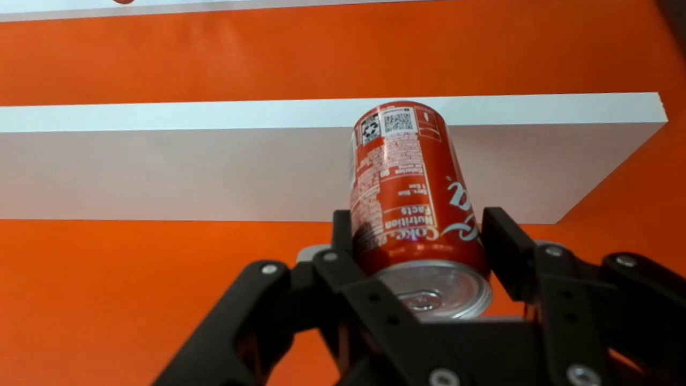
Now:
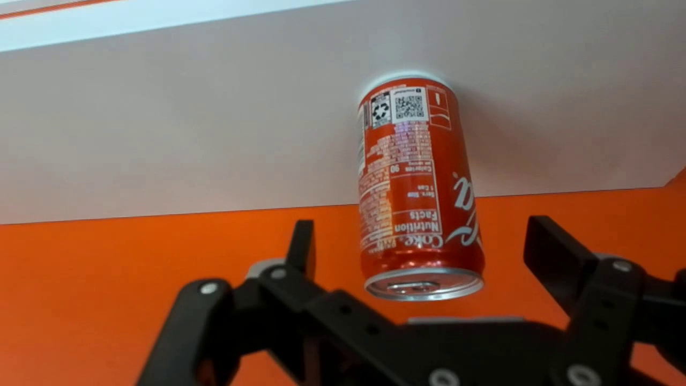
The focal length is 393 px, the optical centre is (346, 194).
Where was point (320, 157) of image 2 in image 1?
[316, 194]
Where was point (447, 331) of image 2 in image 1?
on the gripper
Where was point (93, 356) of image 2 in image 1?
[136, 327]
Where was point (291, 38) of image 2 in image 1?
[309, 138]
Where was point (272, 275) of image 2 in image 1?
on the gripper
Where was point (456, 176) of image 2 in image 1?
moved
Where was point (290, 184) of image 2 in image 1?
[291, 208]
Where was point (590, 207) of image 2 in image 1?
hidden
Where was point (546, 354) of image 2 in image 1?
on the gripper
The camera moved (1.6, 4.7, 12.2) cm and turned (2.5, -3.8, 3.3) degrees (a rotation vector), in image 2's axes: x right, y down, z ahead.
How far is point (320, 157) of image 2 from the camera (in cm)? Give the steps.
Same point in image 1: (316, 194)
Lens distortion: small
Without the rotation = (316, 194) rotated by (-2.5, 3.8, -3.3) degrees = (343, 212)
Disparity in y = 212 - 157 = 55 px
Pixels from centre = 212 - 194 = 18 px
Depth = (focal length * move down - pixels from centre * move ahead) / disparity = (393 * 4.7 - 18 * 12.2) / 55 = (1847.1 - 219.6) / 55 = 1627.5 / 55 = 29.6 cm
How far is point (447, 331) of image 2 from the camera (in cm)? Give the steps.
Same point in image 1: it moves with the camera, so can't triangulate
Estimated depth ~ 9.4 cm
